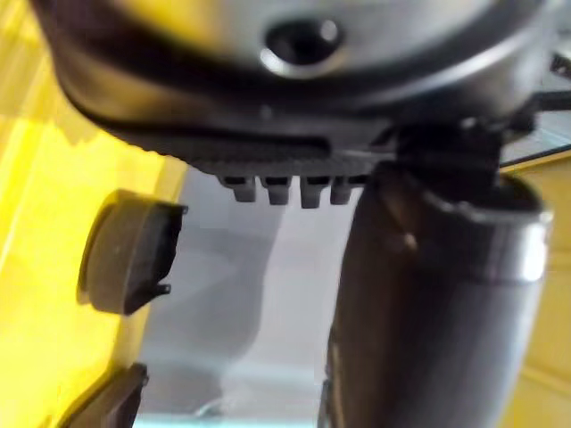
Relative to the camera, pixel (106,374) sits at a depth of 16 in.
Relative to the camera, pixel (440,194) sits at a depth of 2 in.
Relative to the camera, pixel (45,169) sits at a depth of 7 in.
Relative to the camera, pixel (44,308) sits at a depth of 8 in.
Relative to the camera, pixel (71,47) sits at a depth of 2 in.
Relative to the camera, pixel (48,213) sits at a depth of 8 in.
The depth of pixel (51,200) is 8 in.
